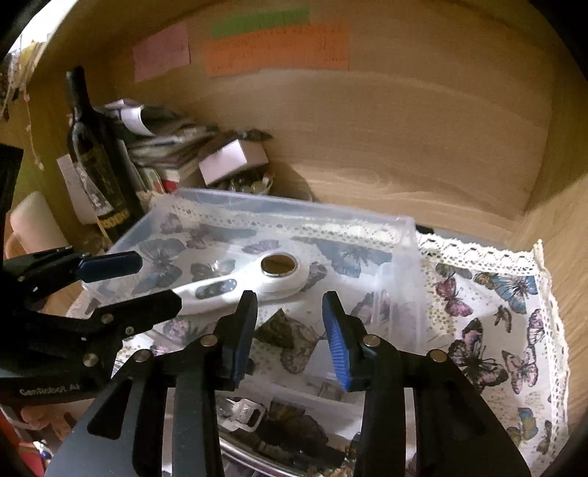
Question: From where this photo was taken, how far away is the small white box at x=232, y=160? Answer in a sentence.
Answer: Measured from the camera, the small white box at x=232, y=160 is 26.4 cm away.

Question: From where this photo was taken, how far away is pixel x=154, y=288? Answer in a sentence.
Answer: Measured from the camera, pixel x=154, y=288 is 22.1 cm away.

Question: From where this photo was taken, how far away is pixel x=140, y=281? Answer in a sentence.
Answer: Measured from the camera, pixel x=140, y=281 is 22.7 cm away.

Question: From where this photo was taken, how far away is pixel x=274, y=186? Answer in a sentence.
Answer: Measured from the camera, pixel x=274, y=186 is 35.0 cm away.

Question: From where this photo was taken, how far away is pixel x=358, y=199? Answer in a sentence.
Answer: Measured from the camera, pixel x=358, y=199 is 32.2 cm away.

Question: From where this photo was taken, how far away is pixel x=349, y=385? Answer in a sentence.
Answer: Measured from the camera, pixel x=349, y=385 is 6.4 cm away.

